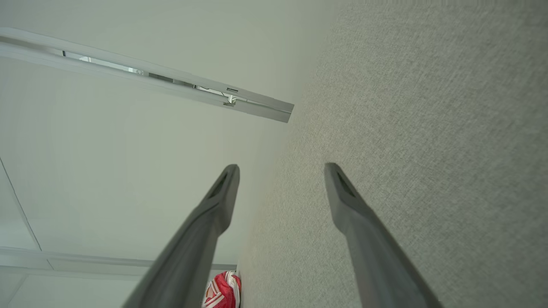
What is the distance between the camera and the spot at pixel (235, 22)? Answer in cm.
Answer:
around 59.8 centimeters
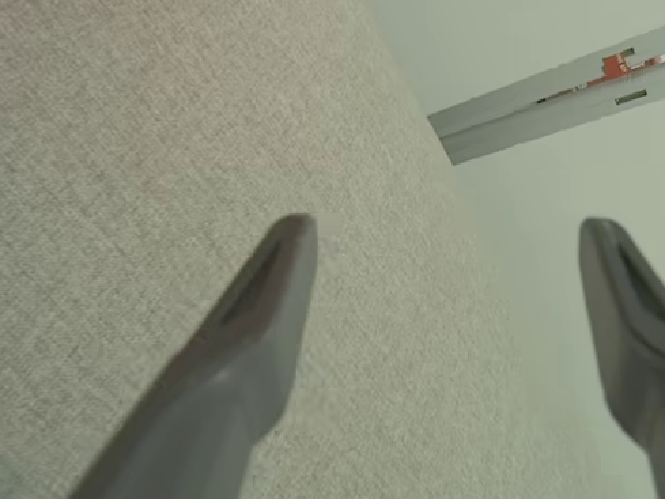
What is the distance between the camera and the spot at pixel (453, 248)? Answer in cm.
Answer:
around 40.9 centimeters
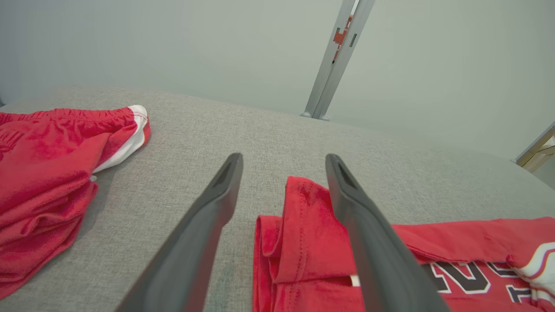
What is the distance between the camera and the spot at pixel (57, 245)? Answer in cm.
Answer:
around 12.9 centimeters
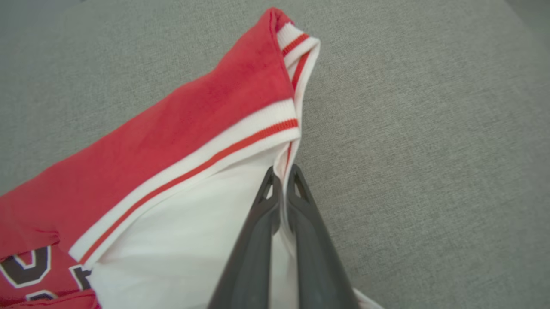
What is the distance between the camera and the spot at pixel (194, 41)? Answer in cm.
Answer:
around 18.6 centimeters
